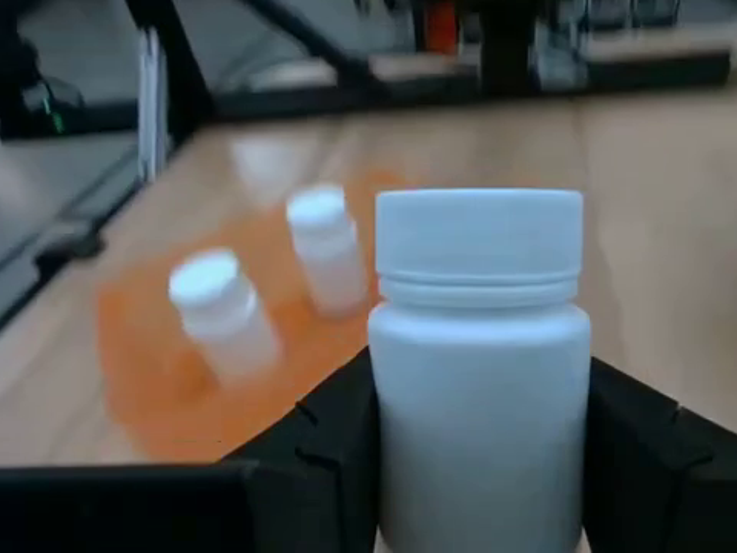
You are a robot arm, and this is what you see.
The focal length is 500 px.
**Question:** What's the camera's distance to pixel (599, 314)? Roughly is fine.
**Answer:** From where the picture was taken, pixel (599, 314) is about 28 cm away.

**Question:** Please tell me the depth of pixel (175, 174) as seen from the camera. Roughly is fine.
**Answer:** Pixel (175, 174) is at a depth of 52 cm.

**Question:** From the viewpoint of this shot, is pixel (407, 231) under 3 cm away?
**Answer:** No.

**Question:** distance camera pixel (684, 185)
Roughly is fine.
**Answer:** From where the picture was taken, pixel (684, 185) is about 35 cm away.

**Question:** If I'm looking through this camera, how far away is pixel (378, 515)? Roughly is fine.
**Answer:** The camera is separated from pixel (378, 515) by 8 cm.

**Question:** Pixel (241, 303) — depth? Roughly is fine.
**Answer:** The distance from the camera to pixel (241, 303) comes out to 27 cm.

**Question:** Checking: how far is pixel (177, 39) from my camera right now? Roughly is fine.
**Answer:** From where the picture was taken, pixel (177, 39) is about 54 cm away.

**Question:** Find the distance between pixel (684, 185) and pixel (241, 303). Roughly is fine.
**Answer:** The Euclidean distance from pixel (684, 185) to pixel (241, 303) measures 32 cm.

